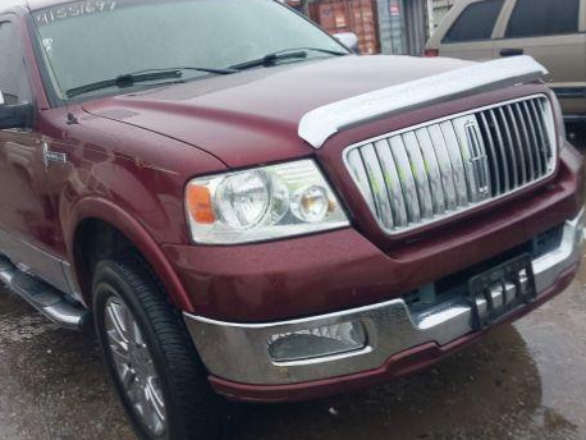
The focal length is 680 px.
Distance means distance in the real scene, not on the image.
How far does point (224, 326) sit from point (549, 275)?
1.28 m

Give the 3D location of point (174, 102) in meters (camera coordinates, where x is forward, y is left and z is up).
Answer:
(2.68, 0.47, 0.47)

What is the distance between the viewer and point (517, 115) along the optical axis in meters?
2.64

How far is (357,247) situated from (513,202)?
784 mm

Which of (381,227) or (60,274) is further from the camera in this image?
(60,274)

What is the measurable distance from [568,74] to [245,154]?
20.0 ft

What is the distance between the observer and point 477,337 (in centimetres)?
241

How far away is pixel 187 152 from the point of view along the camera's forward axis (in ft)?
7.18

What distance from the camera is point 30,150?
3162mm

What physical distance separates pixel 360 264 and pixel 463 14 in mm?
6722

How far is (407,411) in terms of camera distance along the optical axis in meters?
2.95

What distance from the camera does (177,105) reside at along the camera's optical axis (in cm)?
263

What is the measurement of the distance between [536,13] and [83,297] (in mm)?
6220

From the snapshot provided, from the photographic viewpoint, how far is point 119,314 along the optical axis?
105 inches

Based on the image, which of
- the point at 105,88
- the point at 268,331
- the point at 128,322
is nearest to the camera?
the point at 268,331

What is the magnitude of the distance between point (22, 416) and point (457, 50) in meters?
6.47

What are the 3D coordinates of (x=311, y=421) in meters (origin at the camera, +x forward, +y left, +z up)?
(2.94, -0.08, -0.87)

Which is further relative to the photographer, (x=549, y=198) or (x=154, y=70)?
(x=154, y=70)

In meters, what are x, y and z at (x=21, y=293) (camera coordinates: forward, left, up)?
(3.62, 1.49, -0.40)

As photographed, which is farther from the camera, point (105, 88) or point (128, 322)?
point (105, 88)

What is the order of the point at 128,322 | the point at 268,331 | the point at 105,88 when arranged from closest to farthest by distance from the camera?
the point at 268,331, the point at 128,322, the point at 105,88

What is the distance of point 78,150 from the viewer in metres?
2.70

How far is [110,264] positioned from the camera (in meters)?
2.56
